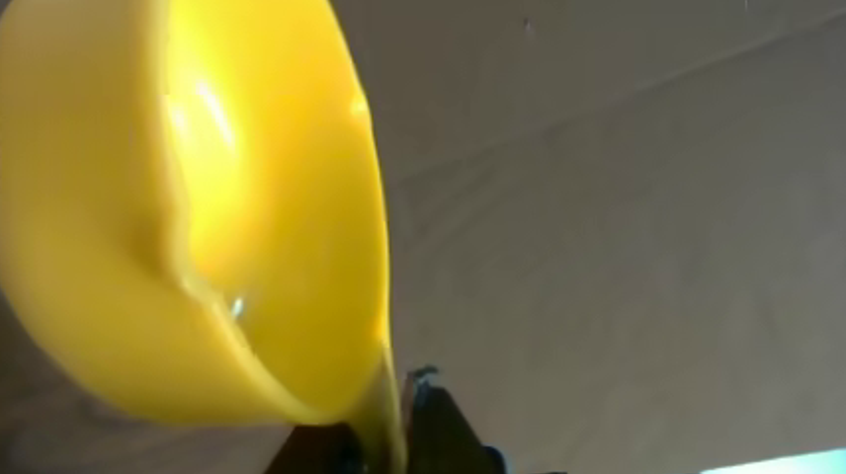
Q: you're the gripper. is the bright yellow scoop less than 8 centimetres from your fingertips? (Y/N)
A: Y.
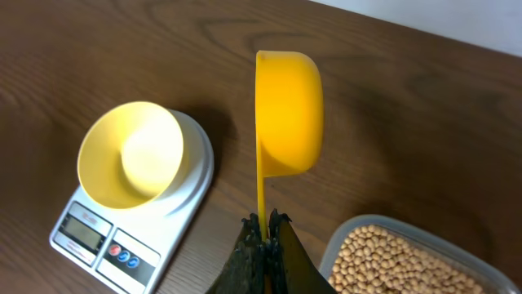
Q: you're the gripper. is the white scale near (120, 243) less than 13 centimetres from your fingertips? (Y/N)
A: N.
